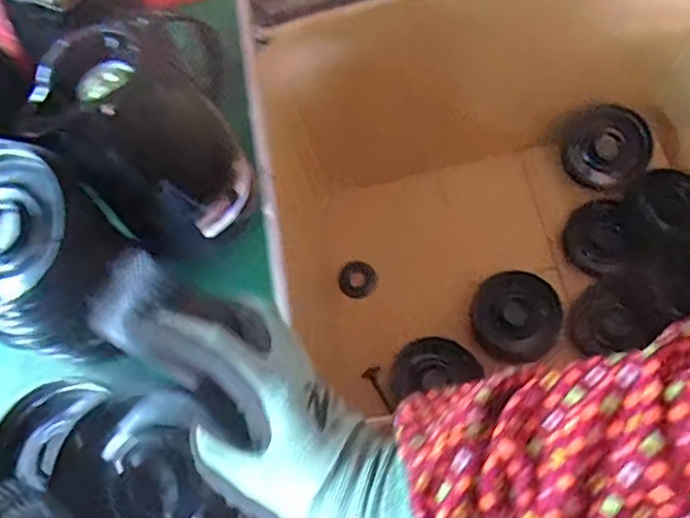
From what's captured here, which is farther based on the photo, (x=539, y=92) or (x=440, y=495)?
(x=539, y=92)

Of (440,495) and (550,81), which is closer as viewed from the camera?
(440,495)

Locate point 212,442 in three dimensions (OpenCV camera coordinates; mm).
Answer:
(-72, 99, 327)

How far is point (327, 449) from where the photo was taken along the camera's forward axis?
31.7 cm

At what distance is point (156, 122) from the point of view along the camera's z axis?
1.559 ft

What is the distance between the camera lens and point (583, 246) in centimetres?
91.8

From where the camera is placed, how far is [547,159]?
0.947 m

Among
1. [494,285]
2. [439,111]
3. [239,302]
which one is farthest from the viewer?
[439,111]

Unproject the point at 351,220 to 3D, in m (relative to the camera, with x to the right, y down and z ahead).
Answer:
(0.010, -0.061, 0.956)

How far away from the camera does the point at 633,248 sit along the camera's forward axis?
2.912 ft

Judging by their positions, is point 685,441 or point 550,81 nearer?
point 685,441

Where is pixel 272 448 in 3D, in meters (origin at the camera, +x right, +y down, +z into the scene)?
(-0.038, 0.100, 0.317)

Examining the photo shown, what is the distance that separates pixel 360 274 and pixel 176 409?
0.594 metres

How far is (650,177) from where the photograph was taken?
0.904m

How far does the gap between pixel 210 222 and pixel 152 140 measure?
0.286ft

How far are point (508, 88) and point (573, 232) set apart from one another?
0.791ft

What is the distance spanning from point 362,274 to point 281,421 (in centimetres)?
64.2

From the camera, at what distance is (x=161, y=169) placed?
1.615 ft

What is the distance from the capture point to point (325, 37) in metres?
0.797

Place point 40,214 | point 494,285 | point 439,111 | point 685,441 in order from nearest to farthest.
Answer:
point 685,441, point 40,214, point 494,285, point 439,111

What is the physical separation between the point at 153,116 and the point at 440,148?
62.2cm

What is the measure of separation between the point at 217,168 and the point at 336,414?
269 mm

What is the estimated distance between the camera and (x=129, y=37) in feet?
1.444
